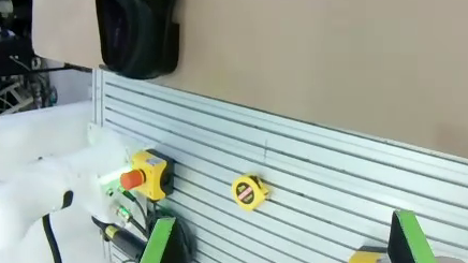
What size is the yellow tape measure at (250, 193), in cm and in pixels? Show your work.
Actual size ≈ 5.5 cm
Endpoints: (239, 178), (258, 204)
Size in the image = √((258 - 239)² + (204 - 178)²) = 32 px
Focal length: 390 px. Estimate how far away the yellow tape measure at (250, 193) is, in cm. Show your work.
Depth = focal length · actual size / size in the image = 390 · 5.5 / 32 = 67.0 cm
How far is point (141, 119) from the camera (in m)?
0.810
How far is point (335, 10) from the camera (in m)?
0.395
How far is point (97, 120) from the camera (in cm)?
91.2
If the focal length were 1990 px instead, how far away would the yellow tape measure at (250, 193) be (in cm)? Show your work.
Depth = focal length · actual size / size in the image = 1990 · 5.5 / 32 = 342.0 cm
